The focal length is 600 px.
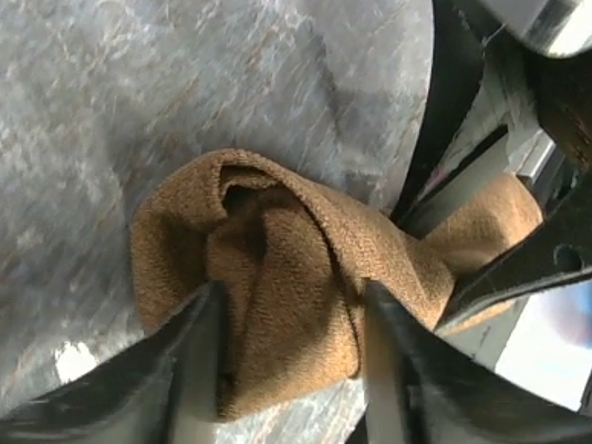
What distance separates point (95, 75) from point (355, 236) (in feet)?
0.24

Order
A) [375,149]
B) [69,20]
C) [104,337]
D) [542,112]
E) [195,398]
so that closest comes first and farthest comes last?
[195,398], [69,20], [104,337], [542,112], [375,149]

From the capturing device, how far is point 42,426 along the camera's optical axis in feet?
0.22

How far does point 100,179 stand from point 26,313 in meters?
0.03

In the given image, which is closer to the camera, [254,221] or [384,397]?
[384,397]

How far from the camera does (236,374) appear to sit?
0.14m

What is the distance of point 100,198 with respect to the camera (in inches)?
5.41

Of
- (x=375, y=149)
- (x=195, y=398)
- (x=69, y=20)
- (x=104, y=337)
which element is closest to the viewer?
(x=195, y=398)

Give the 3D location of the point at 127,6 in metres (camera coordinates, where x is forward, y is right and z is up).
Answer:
(0.133, -0.037, 0.048)

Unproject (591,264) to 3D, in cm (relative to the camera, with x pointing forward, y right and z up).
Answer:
(14.9, 7.4, -1.1)

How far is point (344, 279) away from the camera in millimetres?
151

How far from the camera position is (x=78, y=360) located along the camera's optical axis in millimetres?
142

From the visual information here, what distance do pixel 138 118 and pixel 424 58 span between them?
0.500ft

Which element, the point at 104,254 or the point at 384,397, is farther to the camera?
the point at 104,254

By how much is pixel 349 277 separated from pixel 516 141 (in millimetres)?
90

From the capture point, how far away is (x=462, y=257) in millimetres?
221

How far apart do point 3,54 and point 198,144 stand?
2.18 inches

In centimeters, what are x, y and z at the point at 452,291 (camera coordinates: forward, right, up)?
(19.9, 5.2, -2.3)

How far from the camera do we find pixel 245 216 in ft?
0.50

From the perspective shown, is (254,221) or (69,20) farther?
(254,221)

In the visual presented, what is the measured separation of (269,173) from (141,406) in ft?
0.27

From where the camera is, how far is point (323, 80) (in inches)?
7.80

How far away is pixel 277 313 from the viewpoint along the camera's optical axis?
14.8cm
